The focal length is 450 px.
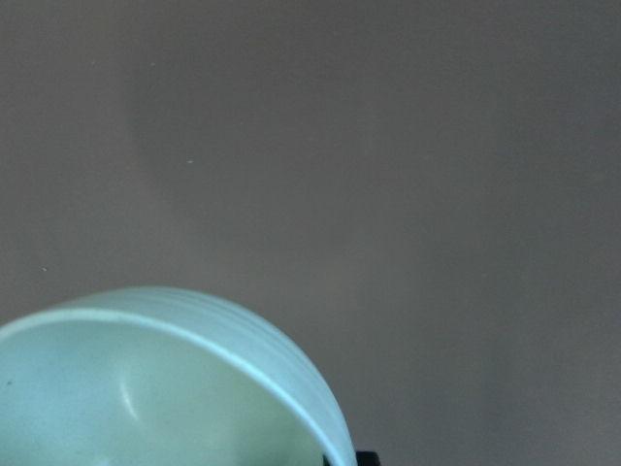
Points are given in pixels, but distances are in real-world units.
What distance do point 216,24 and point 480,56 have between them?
127 millimetres

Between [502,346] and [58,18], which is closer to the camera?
[502,346]

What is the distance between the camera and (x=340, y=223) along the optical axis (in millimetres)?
241

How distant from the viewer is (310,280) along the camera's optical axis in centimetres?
26.4

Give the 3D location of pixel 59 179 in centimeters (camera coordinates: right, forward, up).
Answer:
(-17.8, 31.6, 3.7)

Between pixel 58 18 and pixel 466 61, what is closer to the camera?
pixel 466 61

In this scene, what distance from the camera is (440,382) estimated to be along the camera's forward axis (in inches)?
10.06

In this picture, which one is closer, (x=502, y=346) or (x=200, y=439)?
(x=200, y=439)

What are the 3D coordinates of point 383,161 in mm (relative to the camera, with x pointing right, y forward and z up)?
(35, 218, 34)

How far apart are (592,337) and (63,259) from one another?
0.356 m

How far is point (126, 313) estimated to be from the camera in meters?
0.116

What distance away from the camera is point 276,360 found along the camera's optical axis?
11.9 centimetres

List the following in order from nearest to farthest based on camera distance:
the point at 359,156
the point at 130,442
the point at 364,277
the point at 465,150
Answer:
the point at 130,442 < the point at 465,150 < the point at 359,156 < the point at 364,277

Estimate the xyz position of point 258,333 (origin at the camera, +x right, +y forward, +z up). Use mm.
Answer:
(-15, 125, -28)

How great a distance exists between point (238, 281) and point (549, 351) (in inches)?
7.07

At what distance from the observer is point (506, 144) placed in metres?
0.193

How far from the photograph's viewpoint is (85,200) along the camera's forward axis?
314mm

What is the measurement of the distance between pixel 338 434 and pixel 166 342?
0.247ft

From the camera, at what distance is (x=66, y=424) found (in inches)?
6.24

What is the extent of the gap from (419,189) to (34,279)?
332 mm

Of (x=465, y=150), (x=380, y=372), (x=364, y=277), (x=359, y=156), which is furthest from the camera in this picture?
(x=380, y=372)

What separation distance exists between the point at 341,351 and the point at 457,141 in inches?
5.70

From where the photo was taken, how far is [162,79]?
249 mm
